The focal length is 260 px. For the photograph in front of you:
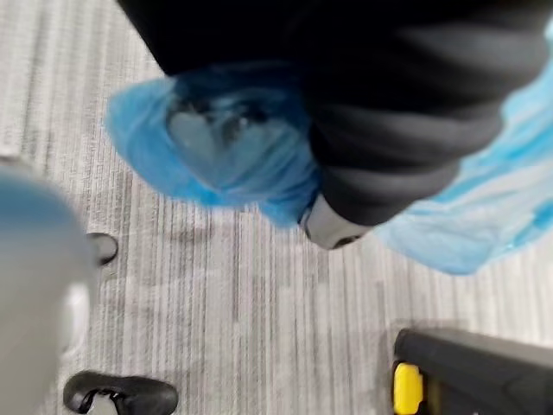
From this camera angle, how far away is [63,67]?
1.712 feet

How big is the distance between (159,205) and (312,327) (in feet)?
1.547

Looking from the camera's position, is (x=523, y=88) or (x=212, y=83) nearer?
(x=523, y=88)

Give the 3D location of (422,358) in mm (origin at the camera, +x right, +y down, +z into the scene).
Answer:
(349, 365, 660)

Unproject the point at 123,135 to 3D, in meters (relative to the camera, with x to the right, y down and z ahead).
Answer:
(-0.070, -0.034, 0.113)

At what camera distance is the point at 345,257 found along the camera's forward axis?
0.724 m

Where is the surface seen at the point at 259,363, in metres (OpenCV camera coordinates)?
(-0.060, 0.351, 0.613)

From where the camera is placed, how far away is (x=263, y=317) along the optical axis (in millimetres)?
624

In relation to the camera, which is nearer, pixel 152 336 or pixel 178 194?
pixel 178 194

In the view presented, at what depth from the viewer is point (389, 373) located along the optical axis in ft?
2.433

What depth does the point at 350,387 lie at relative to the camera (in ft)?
2.264

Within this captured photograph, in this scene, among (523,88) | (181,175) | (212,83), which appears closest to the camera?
(523,88)

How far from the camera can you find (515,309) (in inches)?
41.82

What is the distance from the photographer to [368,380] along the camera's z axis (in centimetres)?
71.2

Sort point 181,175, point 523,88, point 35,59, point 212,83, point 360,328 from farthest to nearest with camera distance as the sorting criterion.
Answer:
point 360,328 > point 35,59 > point 181,175 > point 212,83 > point 523,88

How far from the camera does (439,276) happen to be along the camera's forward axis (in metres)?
0.878

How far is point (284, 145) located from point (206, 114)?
0.028m

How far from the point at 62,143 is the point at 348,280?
0.723 meters

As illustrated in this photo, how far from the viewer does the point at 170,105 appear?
0.295 ft

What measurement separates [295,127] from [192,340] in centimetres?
60.4

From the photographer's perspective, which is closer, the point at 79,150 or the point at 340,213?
the point at 340,213

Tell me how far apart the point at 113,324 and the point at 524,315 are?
58.36 inches

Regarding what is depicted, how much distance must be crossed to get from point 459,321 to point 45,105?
127.3 cm
